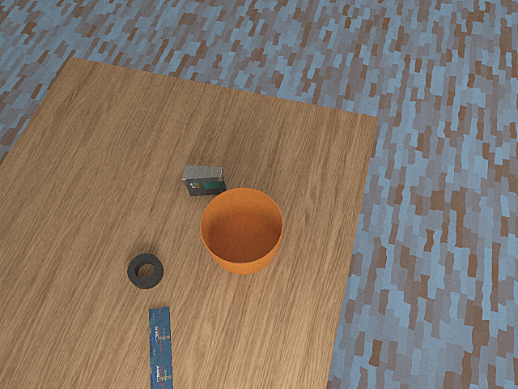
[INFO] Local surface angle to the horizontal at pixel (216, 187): 90 degrees
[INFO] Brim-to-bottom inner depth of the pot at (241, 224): 7.4 cm
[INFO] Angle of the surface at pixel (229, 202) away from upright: 6 degrees
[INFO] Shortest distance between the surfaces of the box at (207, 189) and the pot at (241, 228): 3.7 cm
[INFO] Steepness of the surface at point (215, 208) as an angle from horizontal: 85 degrees
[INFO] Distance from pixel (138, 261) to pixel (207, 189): 17.3 cm
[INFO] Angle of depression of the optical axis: 62 degrees
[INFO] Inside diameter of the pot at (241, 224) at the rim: 13.0 cm
